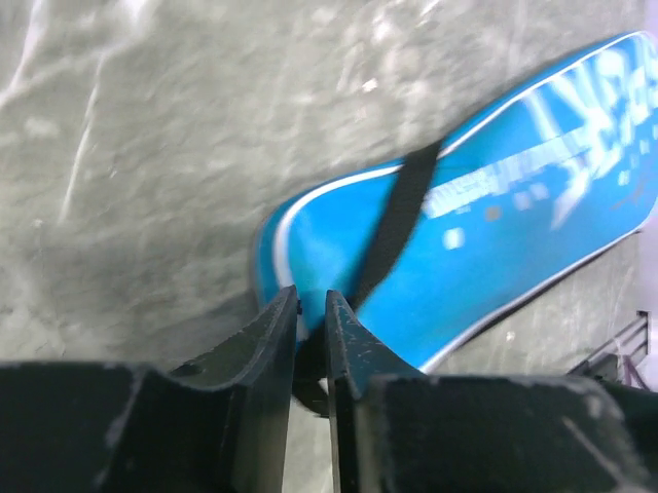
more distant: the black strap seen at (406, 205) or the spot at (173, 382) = The black strap seen at (406, 205)
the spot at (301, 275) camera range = 0.160 meters
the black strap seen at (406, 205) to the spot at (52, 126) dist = 0.143 meters
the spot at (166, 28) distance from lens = 0.152 meters
